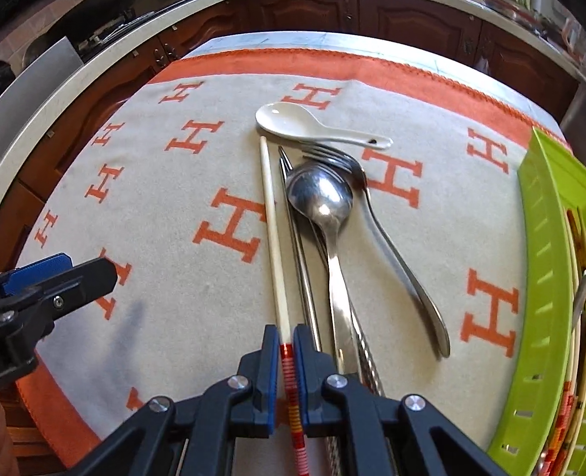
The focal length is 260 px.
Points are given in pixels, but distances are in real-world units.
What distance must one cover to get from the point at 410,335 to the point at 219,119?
0.766 ft

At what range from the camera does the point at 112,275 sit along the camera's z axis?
10.4 cm

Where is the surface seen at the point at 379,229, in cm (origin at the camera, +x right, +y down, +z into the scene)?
(4.9, -0.5, 14.0)

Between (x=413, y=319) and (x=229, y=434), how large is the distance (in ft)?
0.35

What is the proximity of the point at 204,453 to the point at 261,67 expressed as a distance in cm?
34.6

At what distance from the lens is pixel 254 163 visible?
0.598 feet

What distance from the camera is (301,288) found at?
134mm

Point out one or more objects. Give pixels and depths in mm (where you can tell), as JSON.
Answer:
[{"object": "lime green slotted tray", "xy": [550, 296]}, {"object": "fork", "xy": [351, 167], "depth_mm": 160}, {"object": "steel spoon", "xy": [321, 200], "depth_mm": 147}, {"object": "white ceramic spoon", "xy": [317, 125], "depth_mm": 182}]

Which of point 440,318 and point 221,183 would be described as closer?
point 440,318

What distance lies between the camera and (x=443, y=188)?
0.511 ft

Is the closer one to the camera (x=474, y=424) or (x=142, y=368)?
(x=474, y=424)

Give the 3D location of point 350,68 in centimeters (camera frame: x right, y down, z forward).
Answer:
(6.6, -19.6, 24.0)

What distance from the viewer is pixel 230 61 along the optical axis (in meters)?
0.29

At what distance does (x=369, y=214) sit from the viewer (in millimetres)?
152

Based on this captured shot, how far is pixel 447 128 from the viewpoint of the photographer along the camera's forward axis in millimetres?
185

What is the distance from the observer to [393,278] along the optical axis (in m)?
0.13

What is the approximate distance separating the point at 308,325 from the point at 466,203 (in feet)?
0.45
